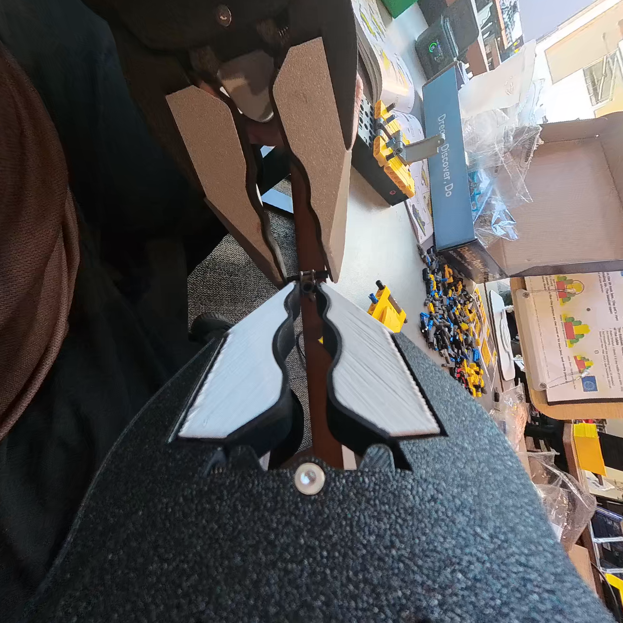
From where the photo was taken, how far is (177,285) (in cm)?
36.9

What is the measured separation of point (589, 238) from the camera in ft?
1.683

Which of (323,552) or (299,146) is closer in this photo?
(323,552)

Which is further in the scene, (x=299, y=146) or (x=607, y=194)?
(x=607, y=194)

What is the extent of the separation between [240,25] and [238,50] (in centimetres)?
1.2

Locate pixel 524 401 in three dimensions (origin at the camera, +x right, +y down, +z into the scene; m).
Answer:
(0.392, 0.166, 0.481)

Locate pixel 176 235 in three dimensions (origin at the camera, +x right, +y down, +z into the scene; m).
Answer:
(-0.179, -0.101, 0.346)

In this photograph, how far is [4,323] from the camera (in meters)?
0.107

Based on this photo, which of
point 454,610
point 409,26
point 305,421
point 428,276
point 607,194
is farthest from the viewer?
point 305,421

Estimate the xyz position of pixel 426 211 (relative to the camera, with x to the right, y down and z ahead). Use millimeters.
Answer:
(178, -155, 405)

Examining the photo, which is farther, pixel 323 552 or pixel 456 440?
pixel 456 440

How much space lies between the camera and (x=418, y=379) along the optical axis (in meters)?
0.079

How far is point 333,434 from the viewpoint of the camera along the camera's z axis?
3.03 inches

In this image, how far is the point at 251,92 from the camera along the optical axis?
0.431 feet

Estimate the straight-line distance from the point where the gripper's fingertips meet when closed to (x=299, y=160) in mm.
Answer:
65

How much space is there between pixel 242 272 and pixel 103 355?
797 millimetres

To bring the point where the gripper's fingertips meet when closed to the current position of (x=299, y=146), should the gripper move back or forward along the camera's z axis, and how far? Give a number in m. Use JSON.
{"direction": "back", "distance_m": 0.037}

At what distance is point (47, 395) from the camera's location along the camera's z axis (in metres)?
0.152

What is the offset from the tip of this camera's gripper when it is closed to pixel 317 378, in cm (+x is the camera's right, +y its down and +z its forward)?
(0.5, 6.9, 6.0)

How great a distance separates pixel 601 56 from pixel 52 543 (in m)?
7.644

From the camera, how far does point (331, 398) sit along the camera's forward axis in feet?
0.238

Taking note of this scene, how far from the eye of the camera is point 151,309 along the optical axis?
0.324 metres

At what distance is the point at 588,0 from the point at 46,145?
4.220 m

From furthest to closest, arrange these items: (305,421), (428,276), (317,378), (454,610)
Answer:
(305,421)
(428,276)
(317,378)
(454,610)

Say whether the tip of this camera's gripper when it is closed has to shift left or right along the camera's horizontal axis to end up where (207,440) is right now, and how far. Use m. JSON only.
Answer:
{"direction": "left", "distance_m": 0.024}

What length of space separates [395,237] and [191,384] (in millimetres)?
298

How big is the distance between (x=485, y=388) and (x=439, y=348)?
212 mm
